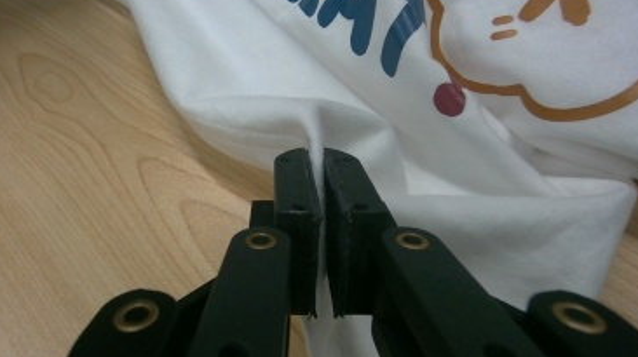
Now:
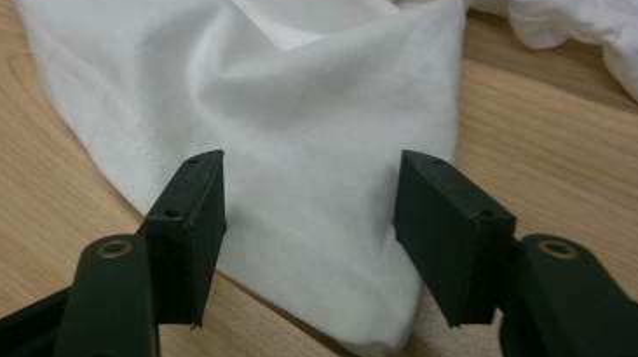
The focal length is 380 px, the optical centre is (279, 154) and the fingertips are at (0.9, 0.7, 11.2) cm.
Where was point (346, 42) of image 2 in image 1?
[493, 210]
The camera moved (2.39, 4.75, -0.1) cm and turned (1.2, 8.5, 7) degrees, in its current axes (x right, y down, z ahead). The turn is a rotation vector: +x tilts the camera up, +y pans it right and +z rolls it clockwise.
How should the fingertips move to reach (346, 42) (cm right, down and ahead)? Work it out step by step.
Match in image 1: (493, 210)
Lens distortion: small
Corrected for the turn = (493, 210) rotated by (-1.2, -8.5, -7) degrees = (430, 193)
Disparity in y = 193 - 42 = 151 px
Pixels from centre = 193 - 154 = 39 px
Depth = (focal length * move down - pixels from centre * move ahead) / disparity = (380 * 4.75 - 39 * (-0.1)) / 151 = (1805 - (-3.9)) / 151 = 1808.9 / 151 = 12.0 cm
Right of the camera = (x - centre x) * depth / focal length = (346 - 279) * 12.0 / 380 = 2.1 cm
Down from the camera = (y - centre y) * depth / focal length = (42 - 154) * 12.0 / 380 = -3.5 cm
From the fingertips = (right, down, depth) - fingertips = (2.1, -3.5, 12.0) - (0.9, 0.7, 11.2) = (1.2, -4.2, 0.8) cm
Between the fingers? no
